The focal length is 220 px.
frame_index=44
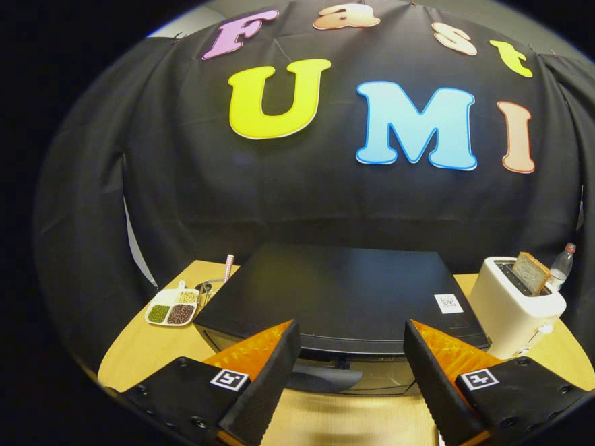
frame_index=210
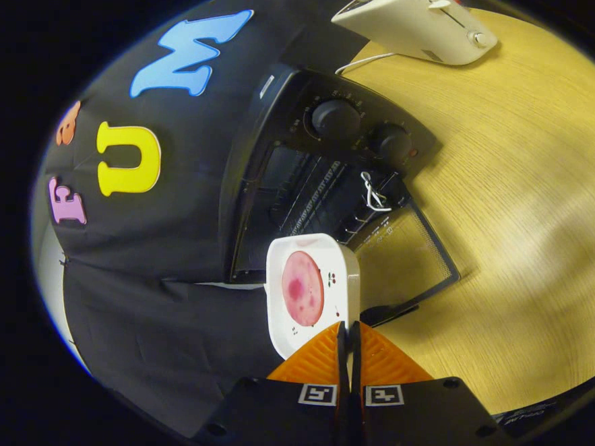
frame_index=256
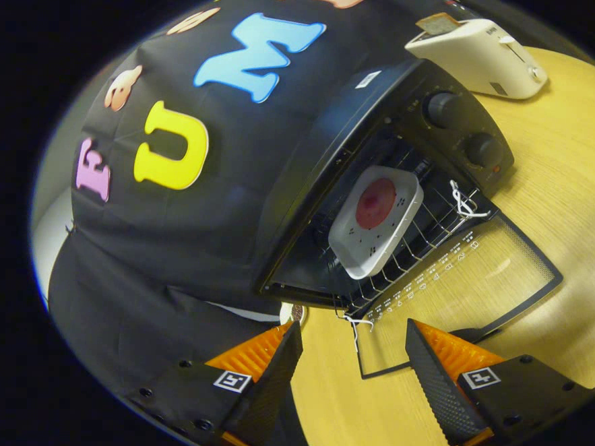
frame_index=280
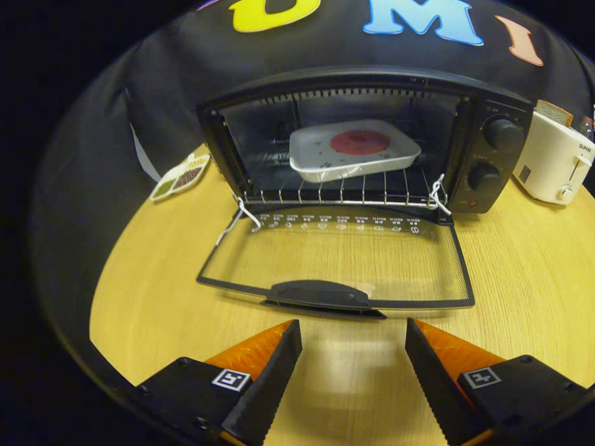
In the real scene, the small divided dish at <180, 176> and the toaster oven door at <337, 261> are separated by 45 cm, point to point.
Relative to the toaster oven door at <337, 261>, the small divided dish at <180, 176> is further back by 25 cm.
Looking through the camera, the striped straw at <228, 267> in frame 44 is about 40 cm away.
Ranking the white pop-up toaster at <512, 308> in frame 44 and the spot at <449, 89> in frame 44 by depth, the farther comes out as the spot at <449, 89> in frame 44.
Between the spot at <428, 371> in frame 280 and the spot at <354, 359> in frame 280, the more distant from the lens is the spot at <354, 359> in frame 280.
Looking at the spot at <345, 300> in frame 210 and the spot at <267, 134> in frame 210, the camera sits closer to the spot at <345, 300> in frame 210.
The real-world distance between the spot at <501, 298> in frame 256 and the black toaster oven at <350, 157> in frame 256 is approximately 20 cm.
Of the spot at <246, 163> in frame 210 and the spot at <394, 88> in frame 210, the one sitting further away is the spot at <394, 88> in frame 210.
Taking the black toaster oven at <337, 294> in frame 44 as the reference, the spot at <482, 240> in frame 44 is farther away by 27 cm.
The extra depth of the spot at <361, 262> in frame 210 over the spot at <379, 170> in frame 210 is 10 cm.
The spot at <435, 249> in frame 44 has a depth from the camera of 56 cm.
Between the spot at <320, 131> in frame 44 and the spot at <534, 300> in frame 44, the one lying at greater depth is the spot at <320, 131> in frame 44.
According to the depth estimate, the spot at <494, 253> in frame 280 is 17 cm from the camera.
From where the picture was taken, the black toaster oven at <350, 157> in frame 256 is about 15 cm away.
